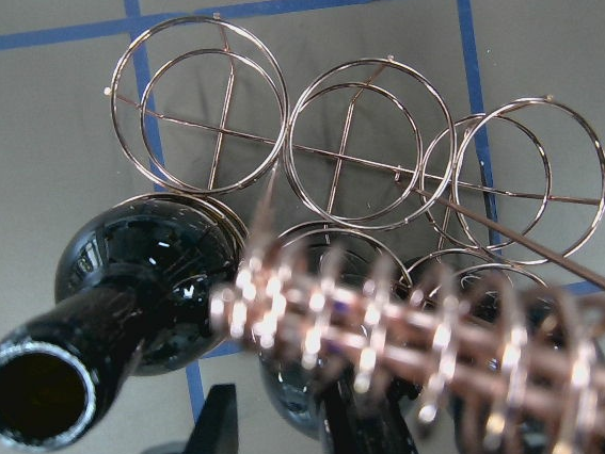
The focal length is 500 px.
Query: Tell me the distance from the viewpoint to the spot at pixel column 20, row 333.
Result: 10.7 cm
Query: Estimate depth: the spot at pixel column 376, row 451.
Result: 13.3 cm
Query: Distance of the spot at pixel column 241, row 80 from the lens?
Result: 35.0 cm
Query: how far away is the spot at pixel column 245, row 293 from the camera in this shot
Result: 16.1 cm
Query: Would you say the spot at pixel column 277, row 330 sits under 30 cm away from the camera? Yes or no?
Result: yes
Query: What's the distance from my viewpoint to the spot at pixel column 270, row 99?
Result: 35.3 cm
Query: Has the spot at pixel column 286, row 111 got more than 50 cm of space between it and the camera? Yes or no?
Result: no
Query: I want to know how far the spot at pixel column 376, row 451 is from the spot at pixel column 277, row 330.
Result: 4.4 cm
